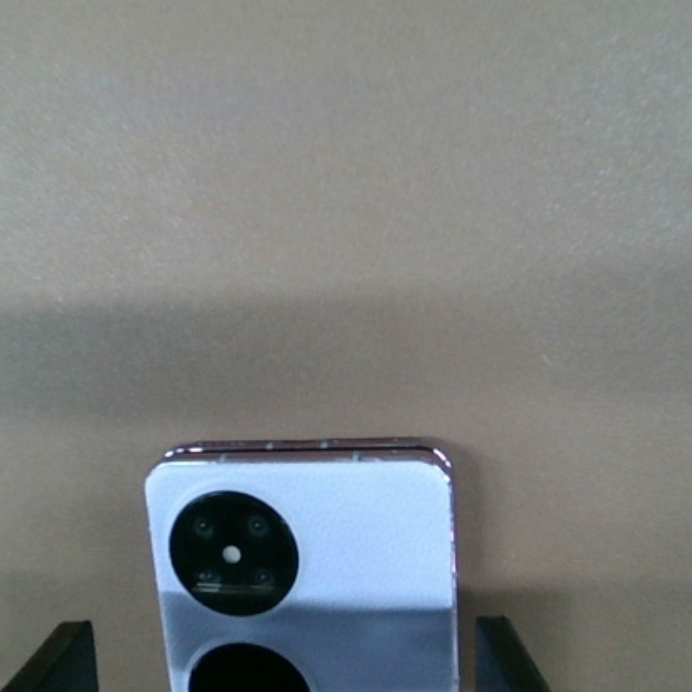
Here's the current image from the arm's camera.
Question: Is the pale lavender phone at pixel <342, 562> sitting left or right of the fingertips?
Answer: Going by the photo, right.

